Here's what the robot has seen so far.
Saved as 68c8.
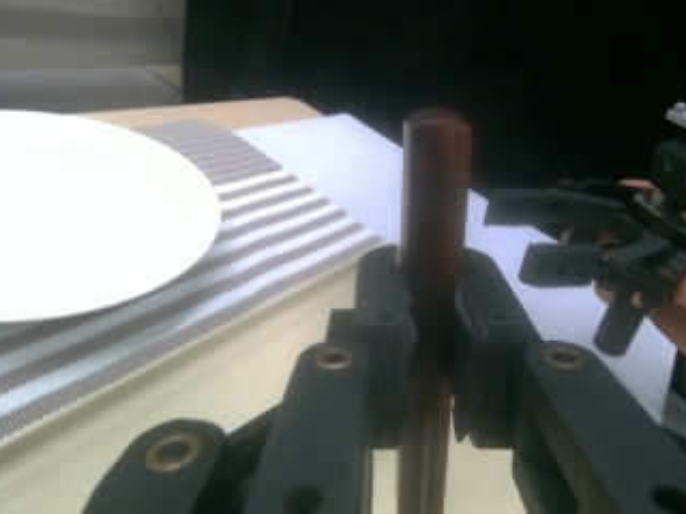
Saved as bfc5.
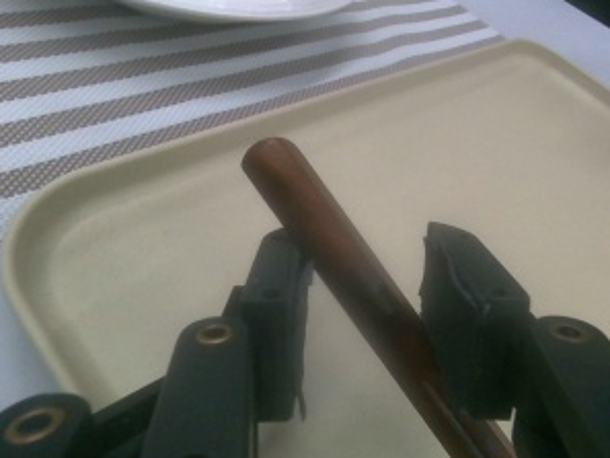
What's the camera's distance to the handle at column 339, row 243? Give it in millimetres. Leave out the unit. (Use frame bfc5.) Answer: 88
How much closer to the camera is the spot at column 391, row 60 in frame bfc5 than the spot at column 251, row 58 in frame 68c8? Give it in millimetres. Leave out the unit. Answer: 1020
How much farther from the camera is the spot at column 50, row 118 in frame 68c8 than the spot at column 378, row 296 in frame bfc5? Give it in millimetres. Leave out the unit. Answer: 275
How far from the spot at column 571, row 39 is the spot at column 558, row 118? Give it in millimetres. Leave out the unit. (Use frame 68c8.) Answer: 130
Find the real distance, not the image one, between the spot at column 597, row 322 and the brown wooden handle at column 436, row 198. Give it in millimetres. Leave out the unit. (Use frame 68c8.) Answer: 422
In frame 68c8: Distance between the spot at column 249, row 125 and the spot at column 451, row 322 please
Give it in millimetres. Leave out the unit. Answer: 544
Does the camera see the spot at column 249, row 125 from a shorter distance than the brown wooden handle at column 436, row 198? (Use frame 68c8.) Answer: No
